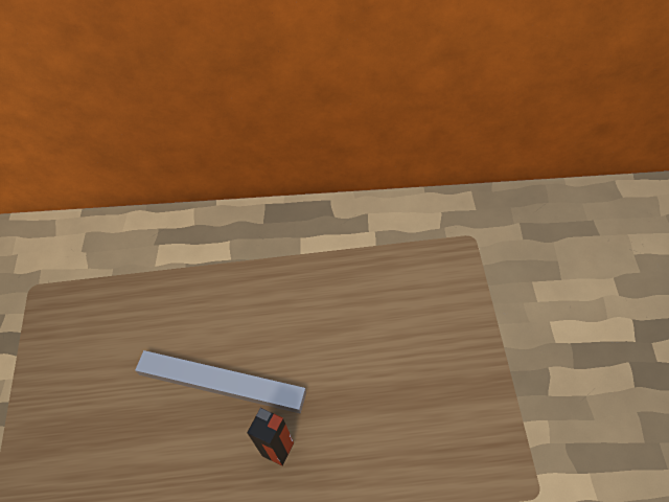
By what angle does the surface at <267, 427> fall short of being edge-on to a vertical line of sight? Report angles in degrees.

90

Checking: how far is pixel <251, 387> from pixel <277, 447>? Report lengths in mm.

87

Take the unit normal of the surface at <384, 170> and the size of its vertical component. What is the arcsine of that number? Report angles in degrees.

0

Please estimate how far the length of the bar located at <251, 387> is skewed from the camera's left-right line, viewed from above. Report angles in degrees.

14

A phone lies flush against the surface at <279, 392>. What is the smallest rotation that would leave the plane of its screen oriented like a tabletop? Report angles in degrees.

0

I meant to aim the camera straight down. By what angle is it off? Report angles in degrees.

31

